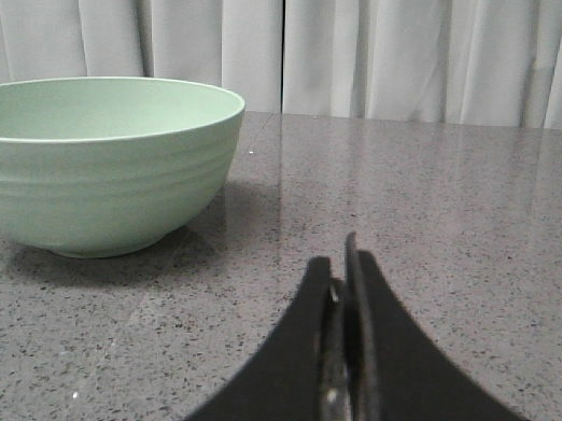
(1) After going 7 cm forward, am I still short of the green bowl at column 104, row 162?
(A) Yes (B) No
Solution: (A)
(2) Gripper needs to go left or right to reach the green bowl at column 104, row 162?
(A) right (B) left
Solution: (B)
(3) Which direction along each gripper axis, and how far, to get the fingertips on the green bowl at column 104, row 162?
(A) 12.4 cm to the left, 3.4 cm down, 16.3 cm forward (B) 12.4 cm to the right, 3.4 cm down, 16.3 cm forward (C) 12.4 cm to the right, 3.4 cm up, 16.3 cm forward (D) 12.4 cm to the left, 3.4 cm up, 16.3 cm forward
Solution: (A)
